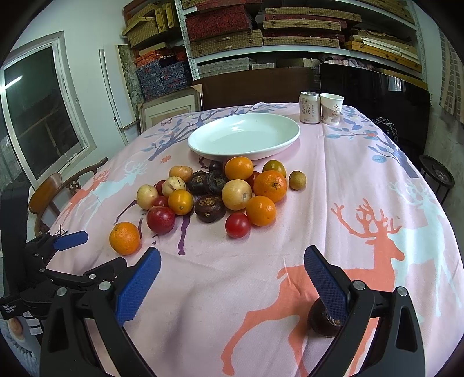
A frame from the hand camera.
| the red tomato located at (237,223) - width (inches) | 1 |
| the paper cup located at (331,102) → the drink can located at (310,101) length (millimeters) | 60 |
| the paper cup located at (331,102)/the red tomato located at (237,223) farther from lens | paper cup |
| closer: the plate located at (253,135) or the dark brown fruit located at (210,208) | dark brown fruit |
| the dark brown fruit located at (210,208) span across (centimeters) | 4 |
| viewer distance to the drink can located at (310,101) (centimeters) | 41 |
